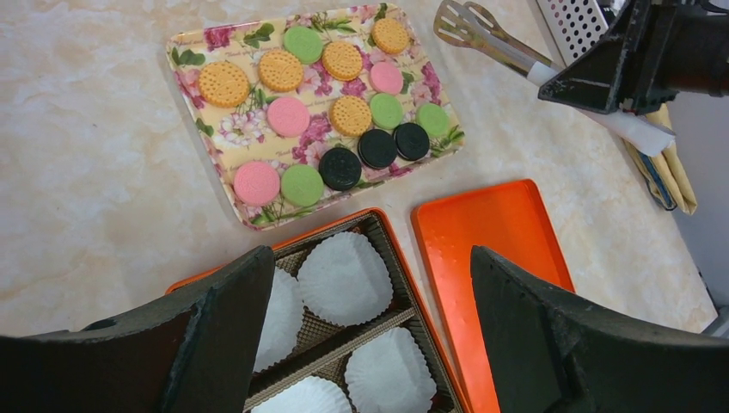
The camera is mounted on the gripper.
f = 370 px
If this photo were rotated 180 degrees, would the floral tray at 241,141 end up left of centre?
no
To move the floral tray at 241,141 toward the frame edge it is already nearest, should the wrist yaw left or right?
right
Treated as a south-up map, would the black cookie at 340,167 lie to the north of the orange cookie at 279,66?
yes
